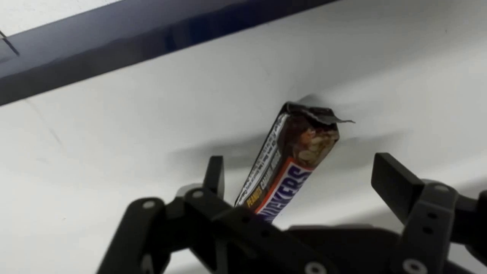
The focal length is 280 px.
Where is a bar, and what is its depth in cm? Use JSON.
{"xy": [285, 171], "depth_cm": 15.2}
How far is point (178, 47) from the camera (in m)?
0.113
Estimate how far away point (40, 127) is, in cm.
12.3
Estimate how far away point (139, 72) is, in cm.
11.5
